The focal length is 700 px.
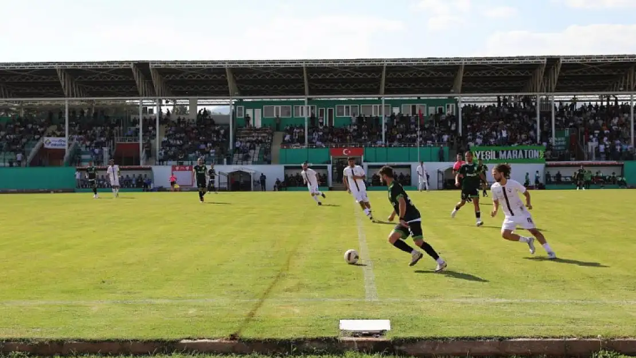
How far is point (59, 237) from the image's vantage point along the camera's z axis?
17.0 m

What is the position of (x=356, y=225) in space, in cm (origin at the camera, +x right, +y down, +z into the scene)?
(109, 131, 1964)

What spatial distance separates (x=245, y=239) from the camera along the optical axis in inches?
642

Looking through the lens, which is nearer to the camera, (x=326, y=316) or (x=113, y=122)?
(x=326, y=316)

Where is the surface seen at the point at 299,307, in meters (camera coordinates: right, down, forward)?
(-0.22, 1.58, 8.55)

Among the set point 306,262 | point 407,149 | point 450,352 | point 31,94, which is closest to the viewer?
point 450,352

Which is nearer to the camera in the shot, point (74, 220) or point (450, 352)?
point (450, 352)

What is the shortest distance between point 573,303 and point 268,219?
45.5 feet

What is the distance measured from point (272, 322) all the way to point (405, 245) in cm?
458

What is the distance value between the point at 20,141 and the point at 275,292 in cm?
6308

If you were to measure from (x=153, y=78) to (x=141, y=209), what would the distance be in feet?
125

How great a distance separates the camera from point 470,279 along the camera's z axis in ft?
35.2

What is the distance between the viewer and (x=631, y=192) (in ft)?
133

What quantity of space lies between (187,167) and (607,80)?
4071cm

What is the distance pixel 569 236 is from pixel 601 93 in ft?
172

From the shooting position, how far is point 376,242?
15445 millimetres

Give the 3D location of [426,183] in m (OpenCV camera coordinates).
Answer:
(7.53, 0.28, 48.41)

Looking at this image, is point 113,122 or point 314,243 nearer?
point 314,243

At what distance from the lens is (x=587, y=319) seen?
7.77 meters

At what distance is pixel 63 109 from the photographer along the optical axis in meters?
71.4

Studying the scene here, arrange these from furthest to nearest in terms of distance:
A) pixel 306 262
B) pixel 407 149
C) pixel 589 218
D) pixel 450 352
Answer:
1. pixel 407 149
2. pixel 589 218
3. pixel 306 262
4. pixel 450 352

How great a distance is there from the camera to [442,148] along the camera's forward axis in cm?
5950

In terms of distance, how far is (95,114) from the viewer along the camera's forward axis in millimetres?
70062
